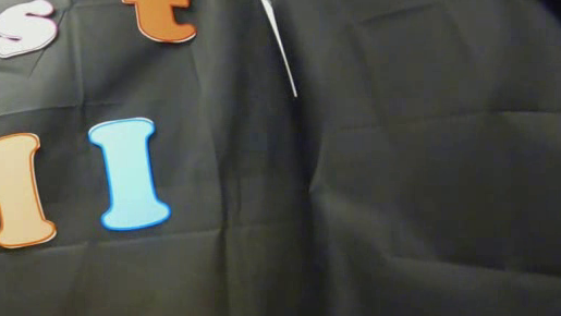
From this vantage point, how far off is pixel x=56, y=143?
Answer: 28.4 in
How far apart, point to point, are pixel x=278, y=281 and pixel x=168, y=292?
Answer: 11.2 in
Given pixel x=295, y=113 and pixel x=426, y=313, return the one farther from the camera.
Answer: Pixel x=295, y=113
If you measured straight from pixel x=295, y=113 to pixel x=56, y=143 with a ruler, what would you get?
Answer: 25.4 in
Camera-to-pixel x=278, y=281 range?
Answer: 33.8 in
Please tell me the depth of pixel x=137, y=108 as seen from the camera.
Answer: 32.9 in
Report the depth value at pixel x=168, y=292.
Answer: 28.3 in
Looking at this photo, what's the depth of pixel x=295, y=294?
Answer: 34.5 in
